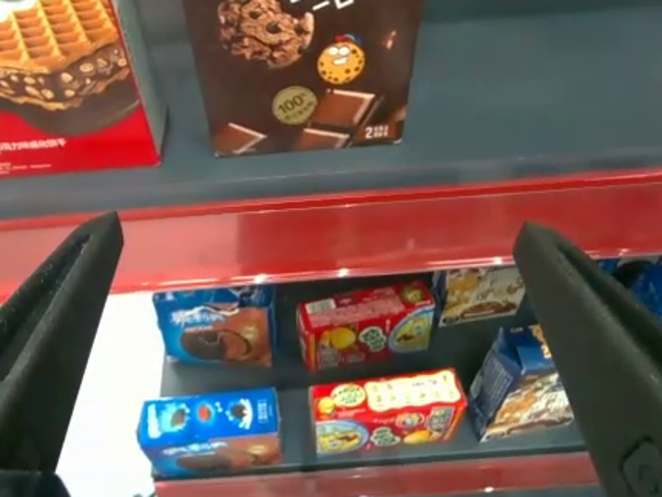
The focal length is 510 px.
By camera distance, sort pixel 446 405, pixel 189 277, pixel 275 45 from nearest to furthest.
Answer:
1. pixel 275 45
2. pixel 189 277
3. pixel 446 405

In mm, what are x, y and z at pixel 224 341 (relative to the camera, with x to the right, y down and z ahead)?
(-124, 108, 573)

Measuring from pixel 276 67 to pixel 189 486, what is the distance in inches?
17.58

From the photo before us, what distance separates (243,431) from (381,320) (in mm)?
187

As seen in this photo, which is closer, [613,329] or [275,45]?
[613,329]

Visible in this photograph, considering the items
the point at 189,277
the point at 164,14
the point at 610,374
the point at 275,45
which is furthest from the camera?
the point at 164,14

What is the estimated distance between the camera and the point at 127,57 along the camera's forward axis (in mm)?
196

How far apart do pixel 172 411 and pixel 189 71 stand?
330 millimetres

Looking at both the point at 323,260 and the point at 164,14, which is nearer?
the point at 323,260

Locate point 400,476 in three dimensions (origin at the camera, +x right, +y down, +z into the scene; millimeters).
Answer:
(73, 243, 541)

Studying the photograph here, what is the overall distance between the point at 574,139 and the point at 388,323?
33.3cm

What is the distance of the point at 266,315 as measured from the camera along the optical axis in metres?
0.554

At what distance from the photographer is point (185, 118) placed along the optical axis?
0.260 meters

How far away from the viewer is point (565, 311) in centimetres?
10.8

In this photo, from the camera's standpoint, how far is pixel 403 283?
576 millimetres

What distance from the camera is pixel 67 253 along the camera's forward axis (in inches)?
3.90

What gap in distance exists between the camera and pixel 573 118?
266 mm

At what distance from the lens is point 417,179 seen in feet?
0.784

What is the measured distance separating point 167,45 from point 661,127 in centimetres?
26.7

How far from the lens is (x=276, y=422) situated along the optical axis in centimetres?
47.8

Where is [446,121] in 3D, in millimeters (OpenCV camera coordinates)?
(57, -63, 261)

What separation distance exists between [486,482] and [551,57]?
17.82 inches
